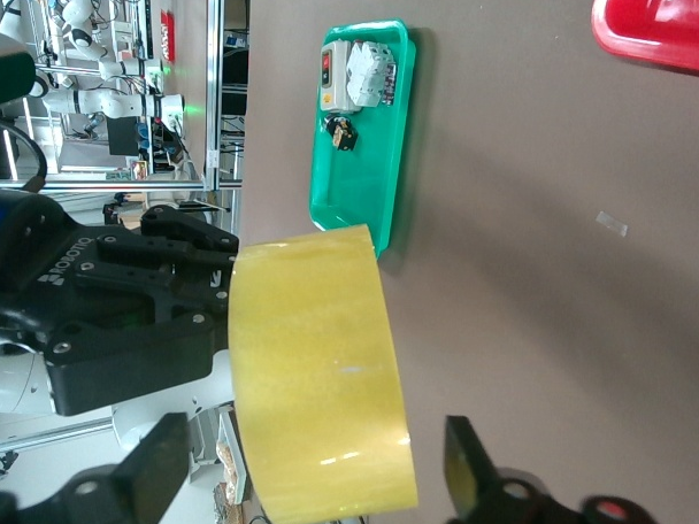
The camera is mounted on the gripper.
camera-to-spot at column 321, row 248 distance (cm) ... 15
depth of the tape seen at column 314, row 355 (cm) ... 13
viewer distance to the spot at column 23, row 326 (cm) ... 16
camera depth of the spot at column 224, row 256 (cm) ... 21
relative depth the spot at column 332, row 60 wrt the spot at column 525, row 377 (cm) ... 21
